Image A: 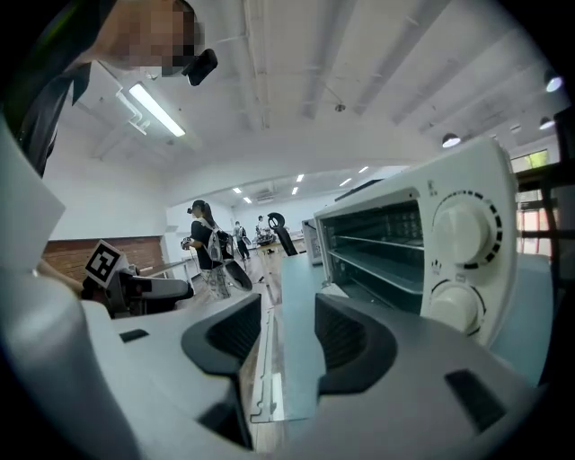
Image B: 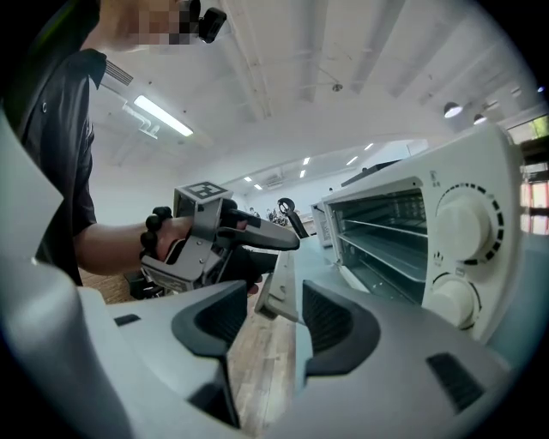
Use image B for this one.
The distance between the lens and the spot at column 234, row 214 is 0.16 meters.
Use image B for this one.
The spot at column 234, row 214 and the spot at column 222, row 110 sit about 3.13 meters from each other.
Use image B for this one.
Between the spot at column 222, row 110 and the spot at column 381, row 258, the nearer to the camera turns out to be the spot at column 381, row 258.
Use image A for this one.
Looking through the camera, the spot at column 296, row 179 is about 4.78 meters away.
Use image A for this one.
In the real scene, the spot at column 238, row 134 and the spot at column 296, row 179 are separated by 2.57 meters, point to point.
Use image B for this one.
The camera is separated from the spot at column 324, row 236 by 0.66 meters.
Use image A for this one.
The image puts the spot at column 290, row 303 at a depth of 0.40 meters.
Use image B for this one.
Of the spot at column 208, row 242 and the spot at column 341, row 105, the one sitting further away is the spot at column 341, row 105.
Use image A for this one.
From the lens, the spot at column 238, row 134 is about 2.73 meters away.
